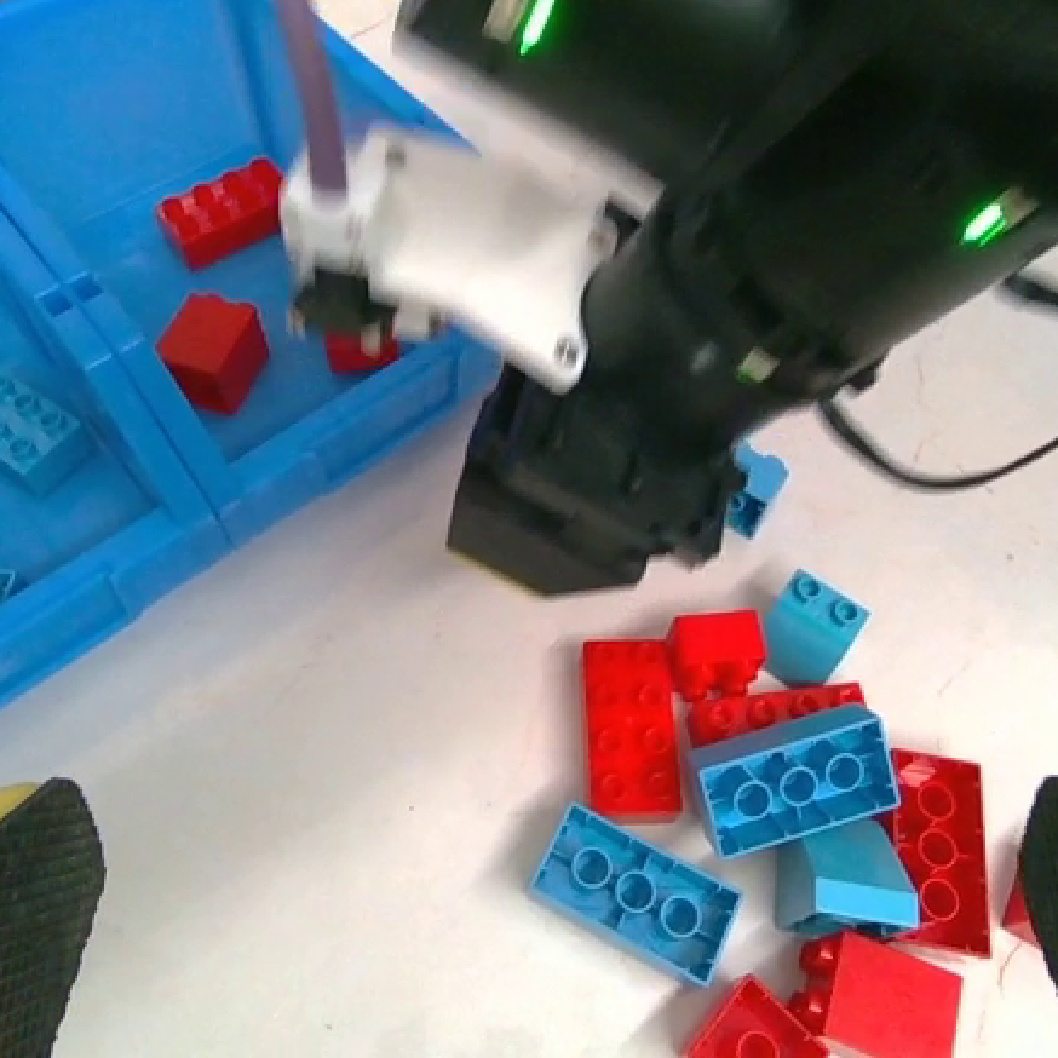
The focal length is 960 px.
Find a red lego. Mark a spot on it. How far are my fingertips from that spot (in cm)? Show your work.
Where the fingertips would meet: at (557, 830), depth ≈ 9.4 cm
Red lego: at (231, 211), depth ≈ 46.0 cm
Forward = object depth − fingertip depth = 46.0 − 9.4 = 36.6 cm
Right of the fingertips ≈ -15.2 cm
Down from the fingertips ≈ -16.3 cm
Distance = √(forward² + right² + down²) = √(36.6² + (-15.2)² + (-16.3)²) = 42.9 cm
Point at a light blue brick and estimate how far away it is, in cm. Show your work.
Pixel: (606, 877)
Edge pixels: (549, 847), (723, 943)
Size in pixels = √((723 − 549)² + (943 − 847)²) = 199 px
Physical size ≈ 6.3 cm
Distance = focal length × physical size ÷ size in pixels = 960 × 6.3 ÷ 199 = 30.4 cm
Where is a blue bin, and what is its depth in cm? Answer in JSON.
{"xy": [122, 83], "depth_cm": 44.3}
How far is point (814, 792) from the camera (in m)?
0.31
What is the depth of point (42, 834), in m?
0.09
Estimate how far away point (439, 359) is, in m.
0.38
